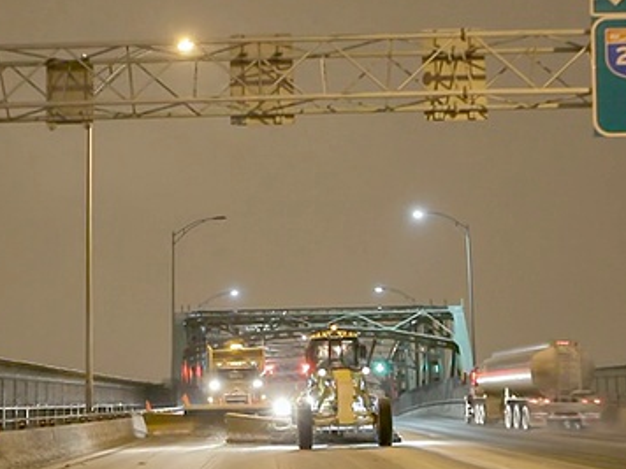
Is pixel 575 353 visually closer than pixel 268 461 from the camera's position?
No

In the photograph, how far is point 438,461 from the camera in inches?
1163

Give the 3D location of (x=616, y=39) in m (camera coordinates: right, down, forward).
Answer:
(5.83, -3.76, 26.27)

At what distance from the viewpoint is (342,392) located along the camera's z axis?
120 feet

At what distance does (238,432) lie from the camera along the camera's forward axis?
4346 cm

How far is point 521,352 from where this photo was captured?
55.5 meters

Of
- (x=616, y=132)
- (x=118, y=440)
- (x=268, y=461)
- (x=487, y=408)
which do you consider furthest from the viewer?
(x=487, y=408)

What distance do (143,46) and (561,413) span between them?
30616 mm

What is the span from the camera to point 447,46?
27.1m

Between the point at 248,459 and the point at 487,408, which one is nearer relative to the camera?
the point at 248,459

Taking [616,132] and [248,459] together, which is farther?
[248,459]

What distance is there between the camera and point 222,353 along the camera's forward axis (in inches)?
2763

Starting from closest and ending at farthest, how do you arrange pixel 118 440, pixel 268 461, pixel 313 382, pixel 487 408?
pixel 268 461 → pixel 313 382 → pixel 118 440 → pixel 487 408

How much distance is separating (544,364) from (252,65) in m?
28.4

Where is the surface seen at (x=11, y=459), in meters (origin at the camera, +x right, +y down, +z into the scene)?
(-6.44, 4.81, 28.45)

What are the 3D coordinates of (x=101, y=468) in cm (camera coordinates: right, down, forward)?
(-471, 520, 2970)

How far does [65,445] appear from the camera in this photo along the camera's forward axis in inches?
1390

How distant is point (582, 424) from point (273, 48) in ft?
101

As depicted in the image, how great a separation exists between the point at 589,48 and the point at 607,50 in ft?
1.83

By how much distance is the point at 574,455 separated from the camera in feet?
103

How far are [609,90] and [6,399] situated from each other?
25.6 meters

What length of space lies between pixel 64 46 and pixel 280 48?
169 inches

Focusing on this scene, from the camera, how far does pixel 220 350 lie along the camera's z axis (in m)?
70.7
